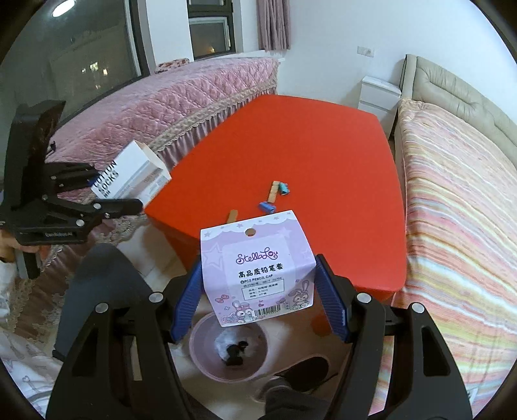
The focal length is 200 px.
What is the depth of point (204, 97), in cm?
53.0
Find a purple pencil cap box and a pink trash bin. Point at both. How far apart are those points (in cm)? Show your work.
Purple pencil cap box: pixel (258, 271), depth ≈ 10.3 cm
Pink trash bin: pixel (206, 365), depth ≈ 41.5 cm
Difference across the image ≈ 42.4 cm
Depth difference = 41.5 - 10.3 = 31.2 cm
Straight-line distance = sqrt(difference across the image^2 + depth difference^2) = sqrt(42.4^2 + 31.2^2) = 52.6 cm
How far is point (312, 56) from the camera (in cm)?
154.8
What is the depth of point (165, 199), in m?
0.381
